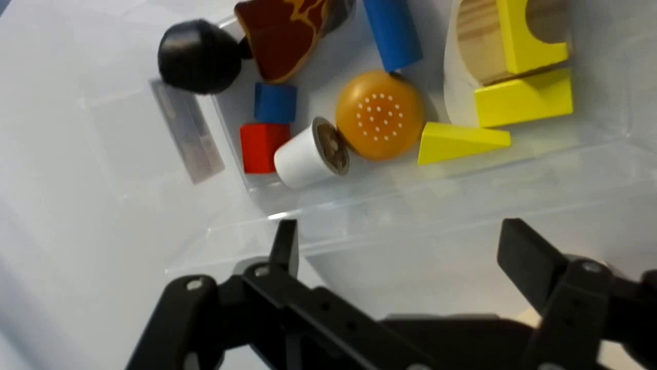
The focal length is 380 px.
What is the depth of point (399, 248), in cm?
34.0
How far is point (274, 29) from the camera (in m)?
0.28
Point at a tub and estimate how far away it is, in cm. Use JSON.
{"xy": [400, 205], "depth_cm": 32.6}
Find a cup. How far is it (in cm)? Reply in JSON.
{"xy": [303, 157], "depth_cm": 28.7}
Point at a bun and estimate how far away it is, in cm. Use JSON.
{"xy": [380, 115], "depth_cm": 27.5}
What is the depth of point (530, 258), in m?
0.14
